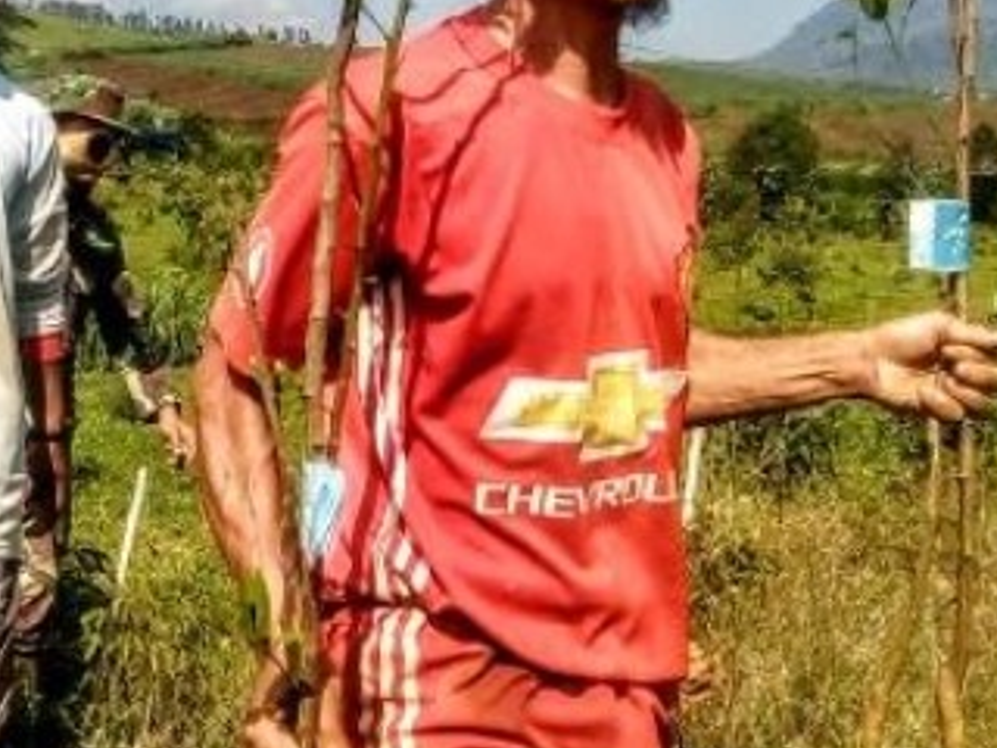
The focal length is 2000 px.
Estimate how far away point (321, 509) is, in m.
2.057
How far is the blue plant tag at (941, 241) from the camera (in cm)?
289.6
